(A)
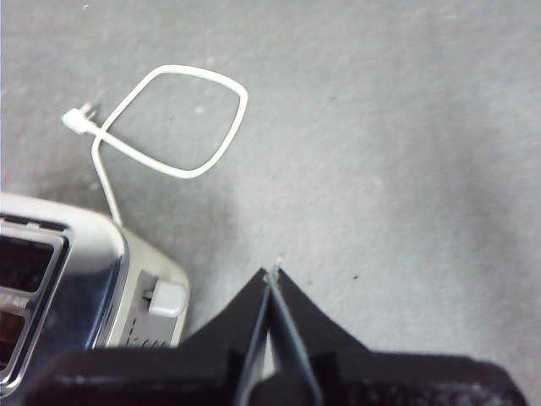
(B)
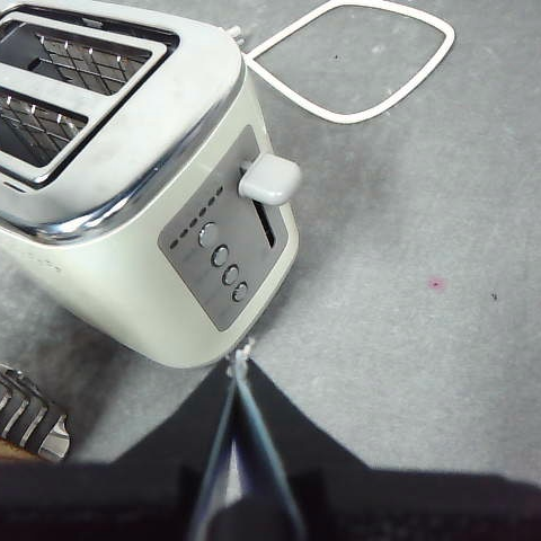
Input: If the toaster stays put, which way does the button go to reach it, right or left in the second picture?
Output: left
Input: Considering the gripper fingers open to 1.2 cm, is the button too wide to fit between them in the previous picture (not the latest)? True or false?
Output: true
